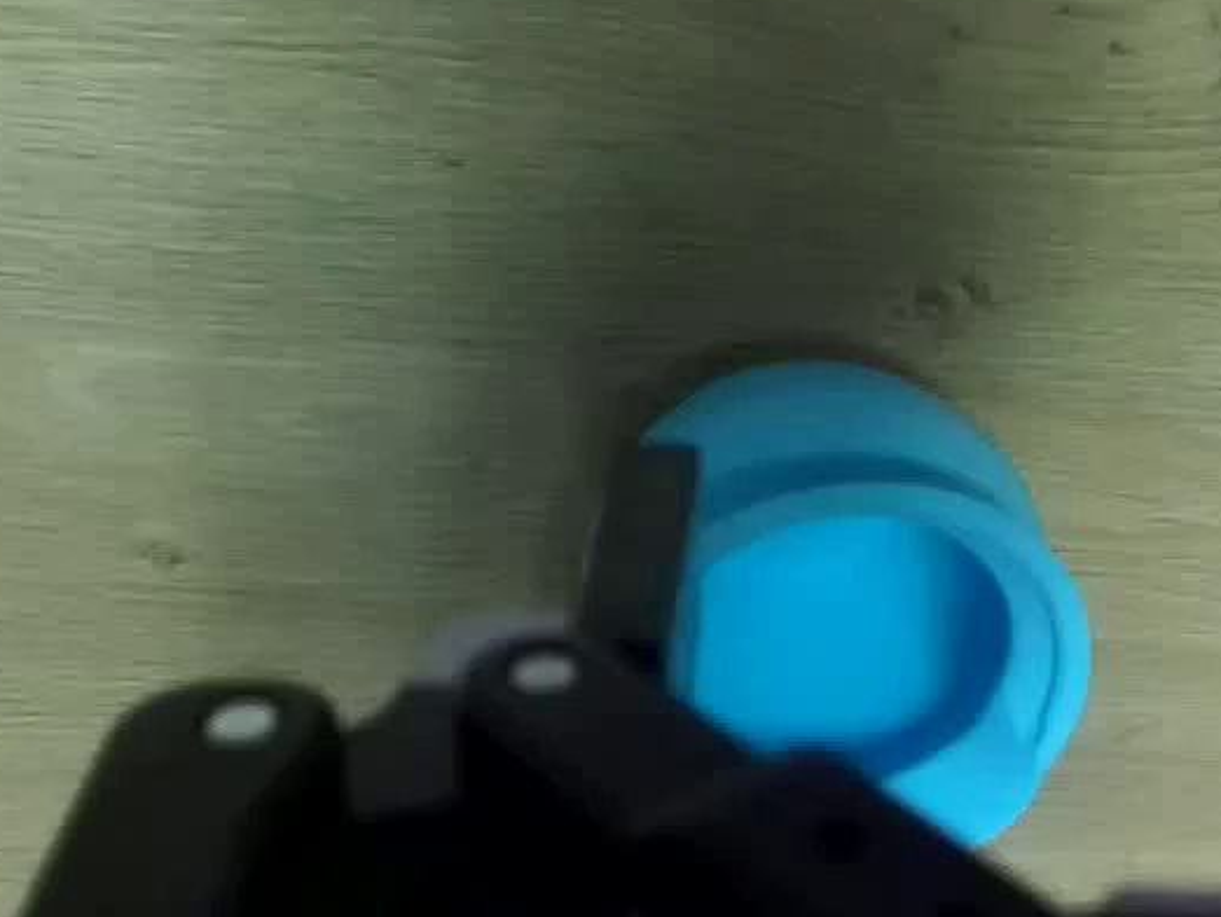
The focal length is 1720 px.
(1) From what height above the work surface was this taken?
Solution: It's 32.6 centimeters up.
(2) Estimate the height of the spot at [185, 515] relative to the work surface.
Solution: It's 0.0 centimeters up.
